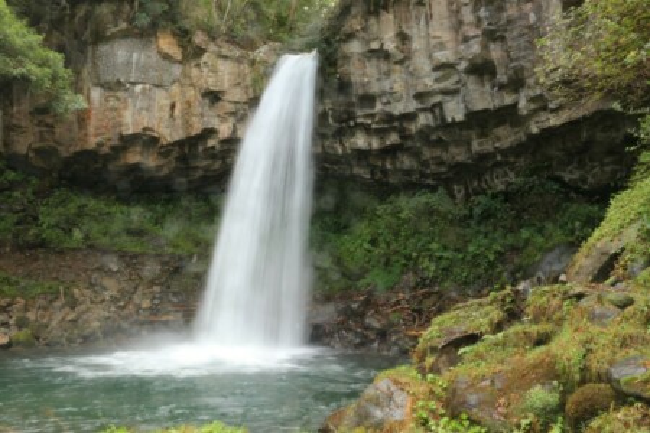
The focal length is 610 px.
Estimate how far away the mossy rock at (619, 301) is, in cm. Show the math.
Edges: (609, 293), (630, 305)
True size ≈ 26.7 cm
Size in pixels = sqrt((630 - 609)^2 + (305 - 293)^2) = 24 px
Distance from the camera = focal length * true size / size in pixels = 610 * 26.7 / 24 = 678.6 cm
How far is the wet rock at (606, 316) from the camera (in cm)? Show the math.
Edges: (589, 313), (619, 313)
True size ≈ 33.5 cm
Size in pixels = 619 - 589 = 30 px
Distance from the camera = focal length * true size / size in pixels = 610 * 33.5 / 30 = 681.2 cm
